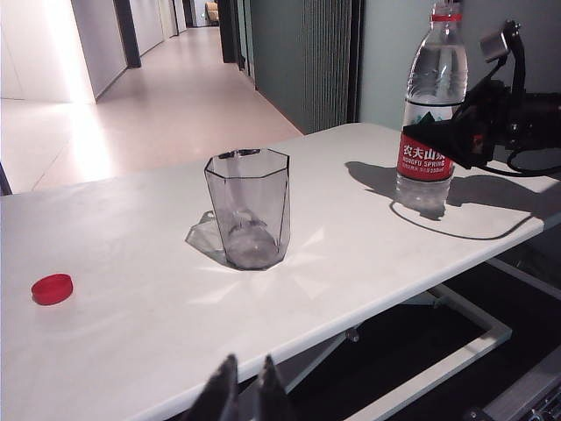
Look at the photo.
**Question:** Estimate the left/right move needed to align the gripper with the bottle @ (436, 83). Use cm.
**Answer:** Right by 16.7 centimetres.

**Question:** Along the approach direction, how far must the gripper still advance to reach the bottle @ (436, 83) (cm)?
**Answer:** 38.3 centimetres.

